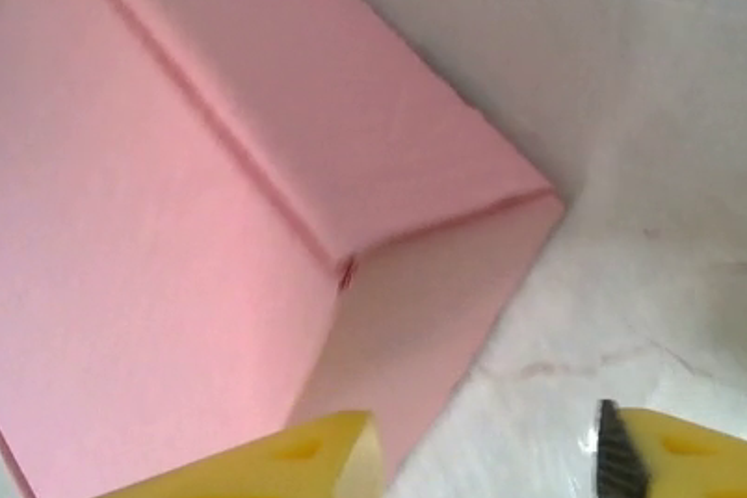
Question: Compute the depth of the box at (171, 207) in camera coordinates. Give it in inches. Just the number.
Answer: 3.9

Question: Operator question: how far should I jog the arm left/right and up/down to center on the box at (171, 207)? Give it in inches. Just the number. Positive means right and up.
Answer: -1.7, 1.0

